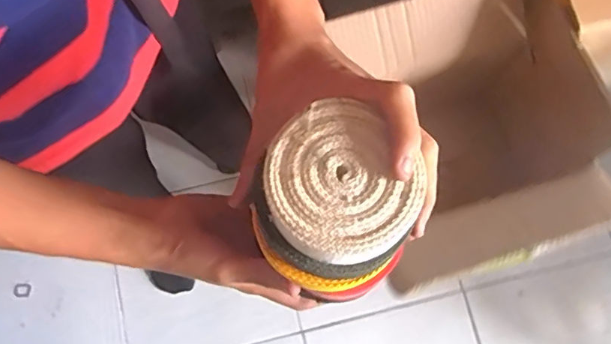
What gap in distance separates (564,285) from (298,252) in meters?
1.249

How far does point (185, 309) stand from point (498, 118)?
0.882 metres

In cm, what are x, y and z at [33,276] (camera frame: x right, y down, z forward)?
(-63.8, 24.4, 122.0)

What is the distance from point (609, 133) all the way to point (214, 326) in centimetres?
97.4

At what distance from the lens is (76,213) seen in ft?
1.138

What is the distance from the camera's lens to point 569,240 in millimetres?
544

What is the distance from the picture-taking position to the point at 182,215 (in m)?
0.370

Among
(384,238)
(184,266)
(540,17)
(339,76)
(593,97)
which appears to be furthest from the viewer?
(540,17)

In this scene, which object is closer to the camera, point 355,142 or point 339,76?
point 355,142

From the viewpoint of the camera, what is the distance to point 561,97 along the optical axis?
1.971ft

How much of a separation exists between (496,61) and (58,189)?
0.562m

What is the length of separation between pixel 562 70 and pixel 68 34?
528 mm

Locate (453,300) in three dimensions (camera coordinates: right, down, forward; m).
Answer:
(0.350, 0.304, 1.204)

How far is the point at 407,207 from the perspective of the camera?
0.800ft

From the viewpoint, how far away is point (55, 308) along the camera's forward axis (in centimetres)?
120.4

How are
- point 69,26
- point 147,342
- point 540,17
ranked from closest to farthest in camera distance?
point 69,26, point 540,17, point 147,342

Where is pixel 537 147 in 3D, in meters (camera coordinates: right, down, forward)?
(0.288, -0.031, 0.626)

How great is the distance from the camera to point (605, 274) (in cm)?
123.5

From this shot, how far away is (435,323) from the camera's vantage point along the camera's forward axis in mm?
1198

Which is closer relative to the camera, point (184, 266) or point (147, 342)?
point (184, 266)

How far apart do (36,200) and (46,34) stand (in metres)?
0.135

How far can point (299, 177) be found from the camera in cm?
24.7

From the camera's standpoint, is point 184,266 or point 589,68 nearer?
point 184,266
